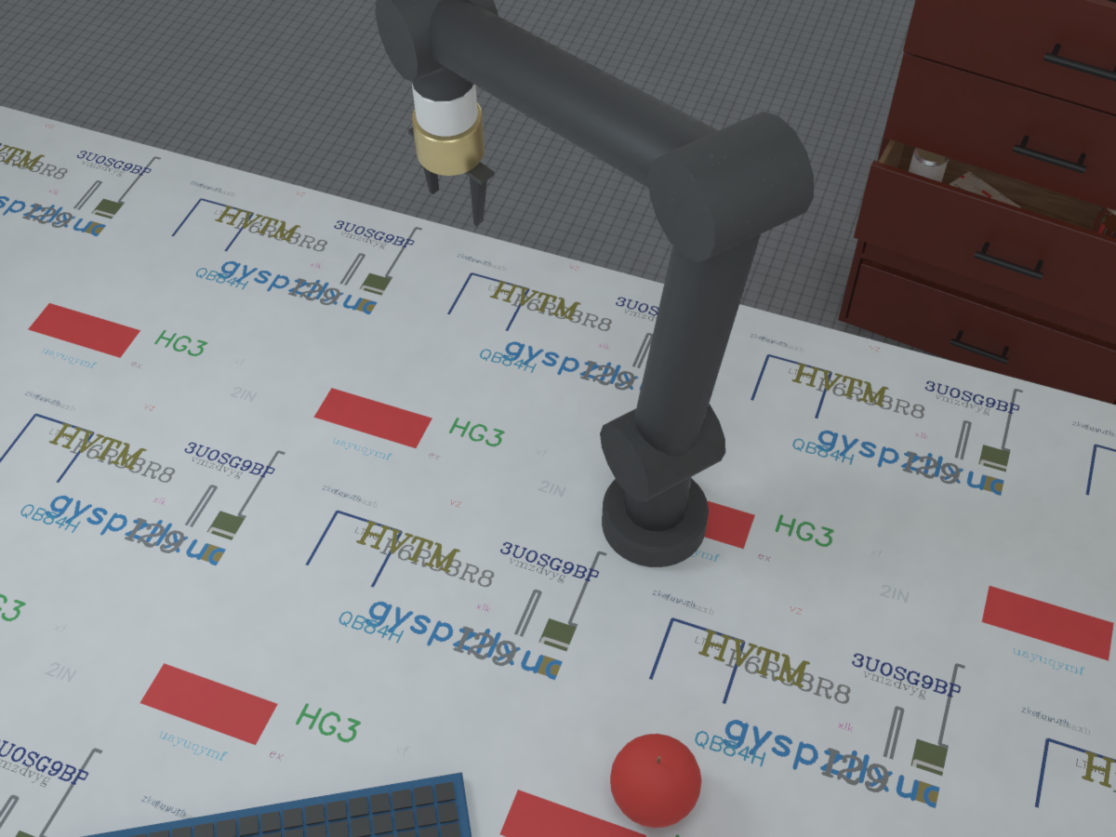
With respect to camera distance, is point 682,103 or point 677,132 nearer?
point 677,132

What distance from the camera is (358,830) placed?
119.3cm

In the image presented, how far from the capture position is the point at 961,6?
186.8cm

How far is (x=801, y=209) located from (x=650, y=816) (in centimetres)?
52.6

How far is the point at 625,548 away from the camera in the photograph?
1.364 m

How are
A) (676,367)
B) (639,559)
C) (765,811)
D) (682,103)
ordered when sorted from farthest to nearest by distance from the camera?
1. (682,103)
2. (639,559)
3. (765,811)
4. (676,367)

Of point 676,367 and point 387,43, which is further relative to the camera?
point 387,43

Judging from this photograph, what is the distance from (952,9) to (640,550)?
0.974 m

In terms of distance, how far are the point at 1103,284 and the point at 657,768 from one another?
4.069ft

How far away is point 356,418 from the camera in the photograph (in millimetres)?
1492

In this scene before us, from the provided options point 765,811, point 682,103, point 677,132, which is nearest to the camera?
point 677,132

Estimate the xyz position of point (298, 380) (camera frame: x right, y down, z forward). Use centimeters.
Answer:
(-28.5, -4.1, 152.3)

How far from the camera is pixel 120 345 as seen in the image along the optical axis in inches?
61.15

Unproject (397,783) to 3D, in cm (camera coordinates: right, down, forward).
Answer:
(-14.2, 32.3, 122.3)

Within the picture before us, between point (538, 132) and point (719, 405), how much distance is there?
1522mm

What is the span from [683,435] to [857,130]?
1857 mm

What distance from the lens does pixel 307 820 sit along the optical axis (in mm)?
1198

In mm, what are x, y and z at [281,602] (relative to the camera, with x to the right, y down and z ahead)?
(-270, 179, 1351)

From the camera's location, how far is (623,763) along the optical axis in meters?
1.184

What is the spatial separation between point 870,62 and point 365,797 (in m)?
2.309

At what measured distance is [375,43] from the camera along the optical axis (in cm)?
307.7

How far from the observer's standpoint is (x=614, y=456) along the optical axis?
1.298m

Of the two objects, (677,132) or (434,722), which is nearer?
(677,132)
